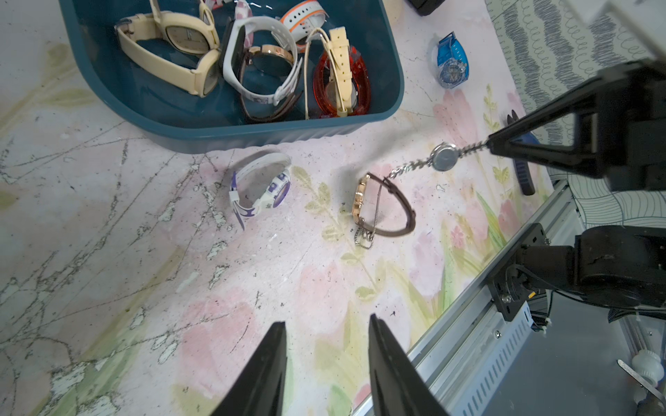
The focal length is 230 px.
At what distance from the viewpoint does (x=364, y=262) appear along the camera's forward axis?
0.259m

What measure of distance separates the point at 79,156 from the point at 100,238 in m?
0.056

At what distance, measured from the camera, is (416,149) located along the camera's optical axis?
0.327 m

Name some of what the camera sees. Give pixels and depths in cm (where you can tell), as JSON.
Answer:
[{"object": "tabletop", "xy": [108, 252], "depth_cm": 16.3}, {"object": "storage box", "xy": [252, 136]}]

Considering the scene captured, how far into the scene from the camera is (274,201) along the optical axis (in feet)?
0.647

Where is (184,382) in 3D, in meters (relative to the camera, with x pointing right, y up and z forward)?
(-0.106, -0.124, 0.171)

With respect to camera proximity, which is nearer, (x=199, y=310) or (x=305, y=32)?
(x=199, y=310)

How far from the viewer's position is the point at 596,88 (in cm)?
16.5

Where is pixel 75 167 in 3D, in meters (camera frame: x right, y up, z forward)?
(-0.176, 0.023, 0.162)

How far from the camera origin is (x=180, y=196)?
18.8 cm

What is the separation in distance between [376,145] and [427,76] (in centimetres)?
16.5

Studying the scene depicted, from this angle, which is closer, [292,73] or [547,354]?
[292,73]

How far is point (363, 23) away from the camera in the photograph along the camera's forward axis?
0.838 ft

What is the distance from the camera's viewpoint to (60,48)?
0.550 ft

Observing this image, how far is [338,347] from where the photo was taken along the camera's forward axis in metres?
0.229

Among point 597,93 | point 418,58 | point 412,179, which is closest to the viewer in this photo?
point 597,93

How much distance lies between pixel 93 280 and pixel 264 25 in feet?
0.724

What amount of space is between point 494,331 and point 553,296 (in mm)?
187
